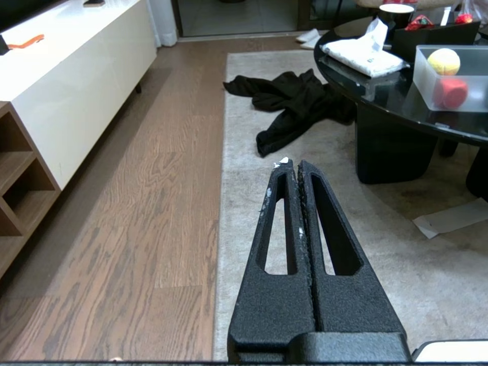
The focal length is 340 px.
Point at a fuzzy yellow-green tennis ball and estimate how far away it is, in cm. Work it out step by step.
Location: (444, 59)
Edge pixels: (436, 71), (455, 52)
Apparent span = √((455 - 436)² + (71 - 52)²) = 27 px
Physical span ≈ 5.3 cm
Depth = focal length × physical span / apparent span = 340 × 5.3 / 27 = 66.7 cm
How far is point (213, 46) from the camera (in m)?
2.256
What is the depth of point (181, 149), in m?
1.336
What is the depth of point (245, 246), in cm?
93.5
